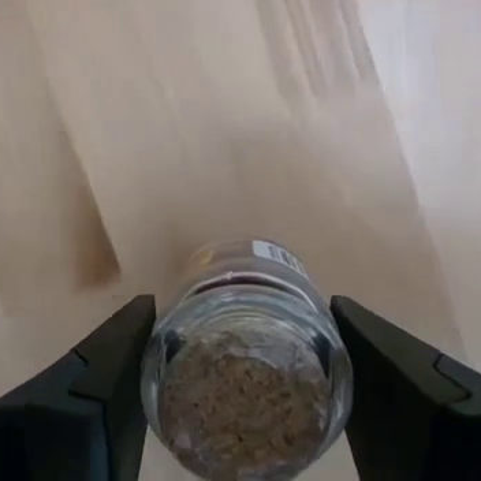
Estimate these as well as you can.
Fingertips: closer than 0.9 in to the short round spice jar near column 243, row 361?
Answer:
nope
